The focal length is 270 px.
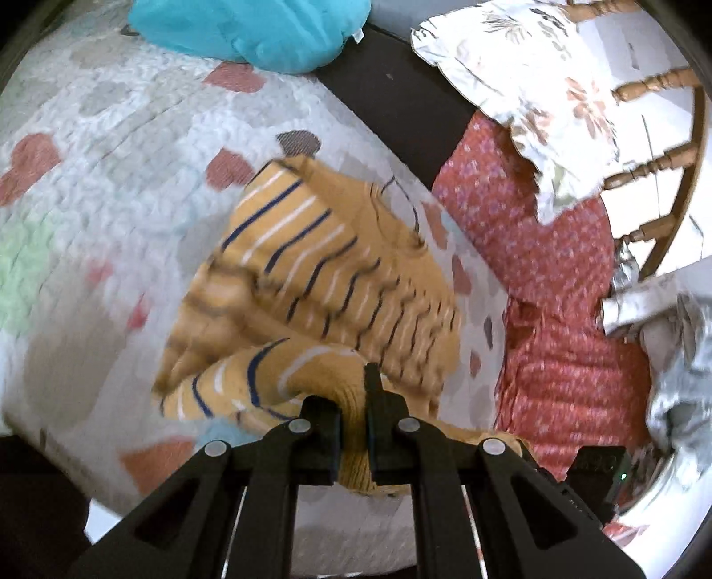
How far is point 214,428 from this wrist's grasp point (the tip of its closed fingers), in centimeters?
15.0

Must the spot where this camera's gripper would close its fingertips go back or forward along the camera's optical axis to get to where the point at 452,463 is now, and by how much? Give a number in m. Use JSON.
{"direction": "back", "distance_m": 0.070}

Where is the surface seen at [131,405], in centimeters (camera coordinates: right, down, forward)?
(-17.8, 8.6, 15.4)

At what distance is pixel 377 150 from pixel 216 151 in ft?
1.050

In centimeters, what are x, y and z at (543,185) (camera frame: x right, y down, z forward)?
(33.4, -19.8, 36.9)

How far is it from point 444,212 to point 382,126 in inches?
9.60

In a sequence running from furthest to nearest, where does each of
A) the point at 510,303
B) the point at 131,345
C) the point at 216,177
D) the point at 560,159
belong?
the point at 510,303 > the point at 560,159 > the point at 216,177 > the point at 131,345

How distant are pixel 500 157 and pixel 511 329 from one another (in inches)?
19.27

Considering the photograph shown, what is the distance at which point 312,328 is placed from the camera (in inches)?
10.60

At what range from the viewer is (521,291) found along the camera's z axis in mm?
723

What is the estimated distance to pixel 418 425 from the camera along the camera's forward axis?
0.078 metres

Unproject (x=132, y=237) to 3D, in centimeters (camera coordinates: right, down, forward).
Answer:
(-19.9, -5.5, 18.3)

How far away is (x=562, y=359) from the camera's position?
2.014ft

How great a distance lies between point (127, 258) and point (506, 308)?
0.871 m

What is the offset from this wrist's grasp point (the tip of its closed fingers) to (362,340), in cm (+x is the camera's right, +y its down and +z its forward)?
(0.9, 1.2, 17.9)

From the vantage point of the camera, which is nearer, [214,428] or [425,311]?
[214,428]

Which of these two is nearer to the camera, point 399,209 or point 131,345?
point 131,345

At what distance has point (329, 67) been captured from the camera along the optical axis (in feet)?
1.320

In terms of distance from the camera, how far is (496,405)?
0.592m

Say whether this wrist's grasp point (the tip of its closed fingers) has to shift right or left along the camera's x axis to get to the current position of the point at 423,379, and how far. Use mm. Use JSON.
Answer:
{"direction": "right", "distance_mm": 98}

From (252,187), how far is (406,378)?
0.958 ft

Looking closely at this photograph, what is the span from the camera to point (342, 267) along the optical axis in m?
0.298

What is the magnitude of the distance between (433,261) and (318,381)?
40.4 centimetres

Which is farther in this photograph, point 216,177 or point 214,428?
point 216,177

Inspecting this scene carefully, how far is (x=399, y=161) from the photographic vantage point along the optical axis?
0.530 metres

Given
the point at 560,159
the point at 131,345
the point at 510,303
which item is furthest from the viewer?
the point at 510,303

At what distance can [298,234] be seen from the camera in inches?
10.13
